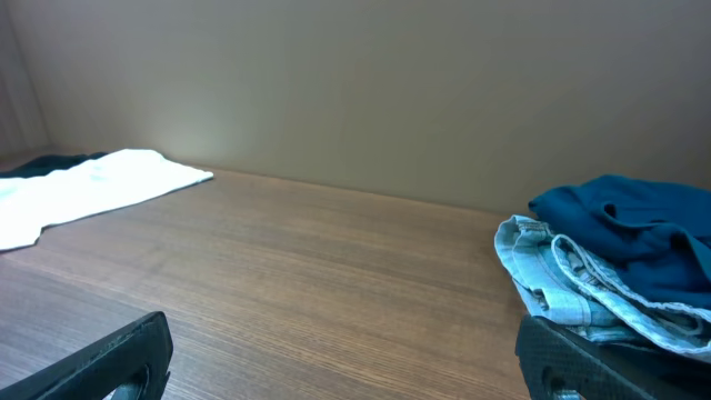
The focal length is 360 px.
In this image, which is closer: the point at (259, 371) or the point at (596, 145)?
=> point at (259, 371)
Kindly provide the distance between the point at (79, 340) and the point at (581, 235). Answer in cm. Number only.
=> 50.4
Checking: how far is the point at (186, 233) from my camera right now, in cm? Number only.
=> 51.6
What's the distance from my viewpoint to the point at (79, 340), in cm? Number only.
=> 33.4
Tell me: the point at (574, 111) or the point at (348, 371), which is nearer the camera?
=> point at (348, 371)
